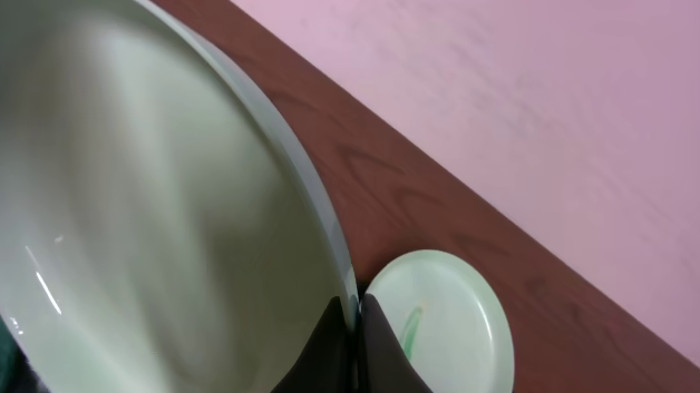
estimated depth of the pale mint-green round plate at <141, 197> ... 12.7cm
direct distance point <581, 130>–point <190, 58> ... 47.2cm
point <47, 163> distance to camera ... 13.4cm
